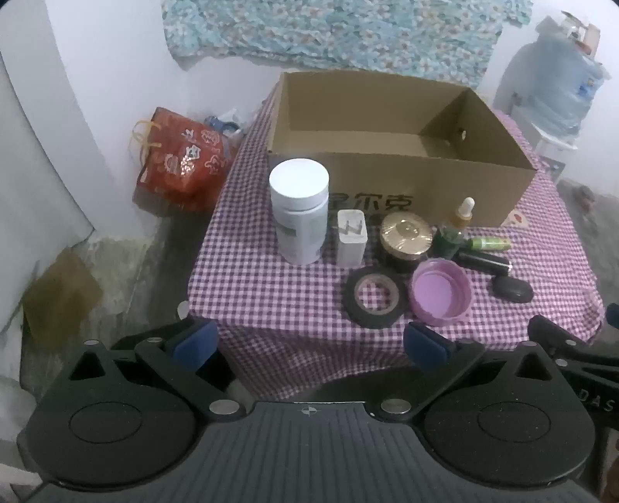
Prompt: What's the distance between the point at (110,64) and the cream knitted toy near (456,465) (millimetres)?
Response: not visible

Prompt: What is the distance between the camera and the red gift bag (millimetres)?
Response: about 727 mm

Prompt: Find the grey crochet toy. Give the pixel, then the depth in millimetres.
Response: grey crochet toy not visible

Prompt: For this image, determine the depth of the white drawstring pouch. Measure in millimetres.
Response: no white drawstring pouch in view

